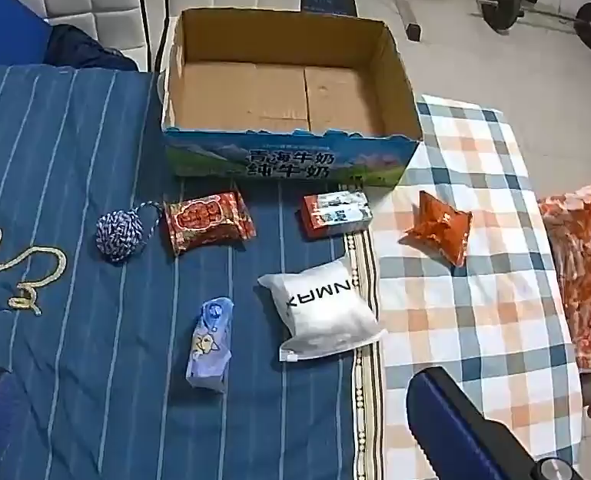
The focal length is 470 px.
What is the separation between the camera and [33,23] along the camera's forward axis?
0.925 m

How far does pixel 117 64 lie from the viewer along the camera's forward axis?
41.71 inches

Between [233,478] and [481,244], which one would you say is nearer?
[233,478]

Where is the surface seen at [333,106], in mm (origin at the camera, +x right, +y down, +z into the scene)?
(64, -210, 727)

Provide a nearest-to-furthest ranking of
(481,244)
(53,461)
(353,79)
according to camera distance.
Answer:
(53,461) → (481,244) → (353,79)

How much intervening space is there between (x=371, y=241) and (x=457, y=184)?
7.23 inches

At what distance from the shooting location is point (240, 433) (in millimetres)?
488

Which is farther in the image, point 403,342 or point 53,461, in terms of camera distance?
point 403,342

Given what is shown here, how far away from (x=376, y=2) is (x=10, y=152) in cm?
204.1

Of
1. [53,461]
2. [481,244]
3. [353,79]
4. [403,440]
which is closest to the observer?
[53,461]

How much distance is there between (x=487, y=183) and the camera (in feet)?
2.328

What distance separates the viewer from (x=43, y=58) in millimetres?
975

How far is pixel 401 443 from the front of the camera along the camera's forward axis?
0.512m

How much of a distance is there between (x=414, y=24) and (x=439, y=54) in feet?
0.589

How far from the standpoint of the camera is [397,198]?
668 mm

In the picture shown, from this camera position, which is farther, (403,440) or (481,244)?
(481,244)

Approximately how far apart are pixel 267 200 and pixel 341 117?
7.76 inches

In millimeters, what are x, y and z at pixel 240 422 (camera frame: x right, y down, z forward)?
(-56, 202, 495)

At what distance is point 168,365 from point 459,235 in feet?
1.348

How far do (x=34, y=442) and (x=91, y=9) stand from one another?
41.41 inches

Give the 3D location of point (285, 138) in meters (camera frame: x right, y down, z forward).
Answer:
(-0.010, -0.121, 0.560)

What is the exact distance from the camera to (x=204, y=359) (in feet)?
1.507

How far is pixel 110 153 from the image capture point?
627mm
